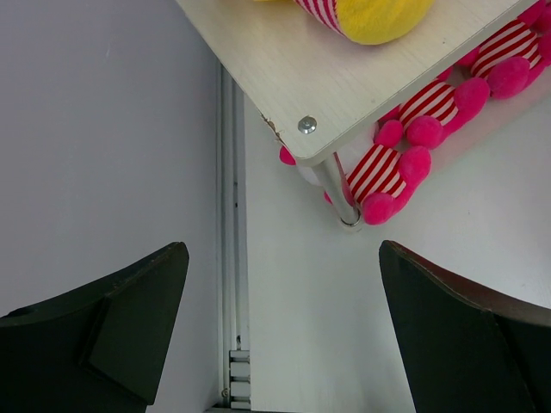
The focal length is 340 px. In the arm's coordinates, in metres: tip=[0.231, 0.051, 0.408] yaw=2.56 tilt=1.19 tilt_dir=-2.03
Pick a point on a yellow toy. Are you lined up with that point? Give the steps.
Yellow toy: pixel (370, 21)
Going straight down, the gripper lands at: (360, 293)
Offset right in the image ≈ 0.048 m
Offset up in the image ≈ 0.116 m
Image right, in the arm's axes = (cos(yaw), sin(yaw)) = (cos(2.56), sin(2.56)) = (-0.836, 0.549)
Image up, in the arm's axes = (-sin(yaw), cos(yaw)) = (-0.549, -0.836)
Move = offset right · image right + offset up · image up = 0.048 · (-0.836, 0.549) + 0.116 · (-0.549, -0.836) = (-0.104, -0.071) m
Goal = tip + move = (0.231, 0.051) + (-0.104, -0.071) = (0.127, -0.020) m
Length of the move = √((-0.104)² + (-0.071)²) = 0.126 m
Lined up (within 0.02 m)? 0.126 ≥ 0.02, so no
